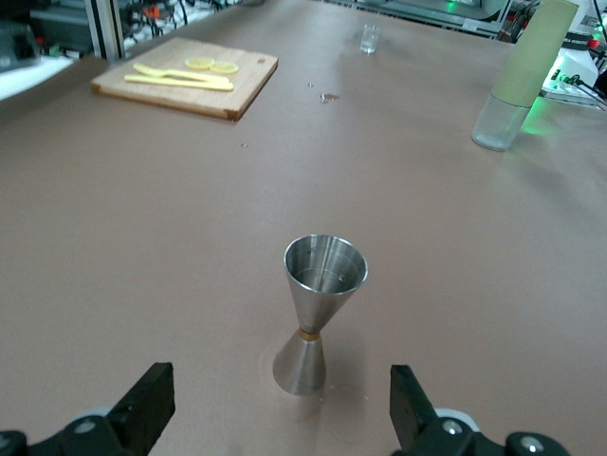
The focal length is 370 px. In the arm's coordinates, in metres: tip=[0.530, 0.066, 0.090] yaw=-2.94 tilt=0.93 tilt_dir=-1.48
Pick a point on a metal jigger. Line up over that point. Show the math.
Metal jigger: pixel (325, 266)
Spot straight below the gripper: (269, 451)
Offset right in the image ≈ 0.025 m
Offset up in the image ≈ 0.076 m
Image right, in the arm's axes = (cos(yaw), sin(yaw)) = (cos(-2.94), sin(-2.94)) = (-0.980, -0.200)
Image up, in the arm's axes = (-sin(yaw), cos(yaw)) = (0.200, -0.980)
Move = offset right · image right + offset up · image up = 0.025 · (-0.980, -0.200) + 0.076 · (0.200, -0.980) = (-0.009, -0.079) m
Target = tip + move = (0.530, 0.066) + (-0.009, -0.079) = (0.521, -0.013) m
Length of the move = √((-0.009)² + (-0.079)²) = 0.080 m
Lined up before moving (within 0.02 m)? 0.080 ≥ 0.02, so no
